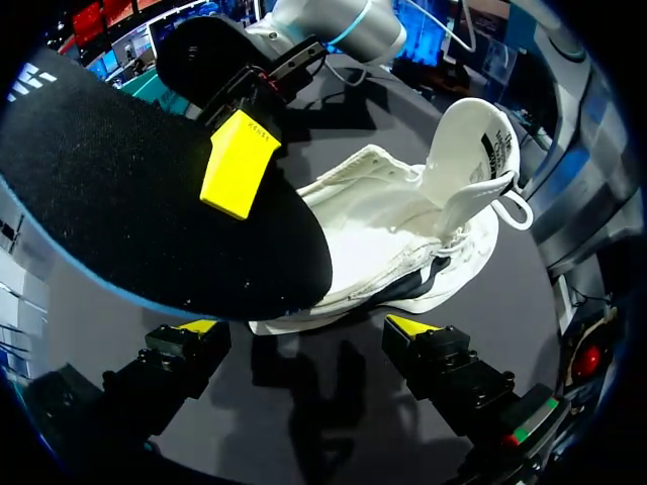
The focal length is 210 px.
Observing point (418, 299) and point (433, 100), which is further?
point (433, 100)

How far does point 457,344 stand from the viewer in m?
0.064

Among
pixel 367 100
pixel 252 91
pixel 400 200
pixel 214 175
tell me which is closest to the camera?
pixel 214 175

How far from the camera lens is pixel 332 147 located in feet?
0.966

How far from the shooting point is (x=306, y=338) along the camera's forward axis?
17.8 cm

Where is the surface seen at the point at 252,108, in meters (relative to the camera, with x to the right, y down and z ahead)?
(-0.028, -0.058, 0.077)

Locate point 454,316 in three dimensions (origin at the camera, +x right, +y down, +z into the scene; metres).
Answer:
(0.145, 0.079, 0.182)

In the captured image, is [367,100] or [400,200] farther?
[367,100]

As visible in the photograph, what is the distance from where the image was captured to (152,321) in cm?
17.4

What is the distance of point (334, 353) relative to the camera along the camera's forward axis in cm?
17.1

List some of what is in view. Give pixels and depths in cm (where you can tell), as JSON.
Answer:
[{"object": "tongue", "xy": [469, 153], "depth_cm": 9.0}, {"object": "shoe", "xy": [393, 244]}]

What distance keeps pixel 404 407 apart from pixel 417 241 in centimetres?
16.6

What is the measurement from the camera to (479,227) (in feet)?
0.518

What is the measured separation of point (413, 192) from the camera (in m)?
0.144

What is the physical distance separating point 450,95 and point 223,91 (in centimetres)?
385.1

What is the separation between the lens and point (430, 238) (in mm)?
101

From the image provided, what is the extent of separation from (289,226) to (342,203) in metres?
0.064

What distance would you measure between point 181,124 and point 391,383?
23.4 cm
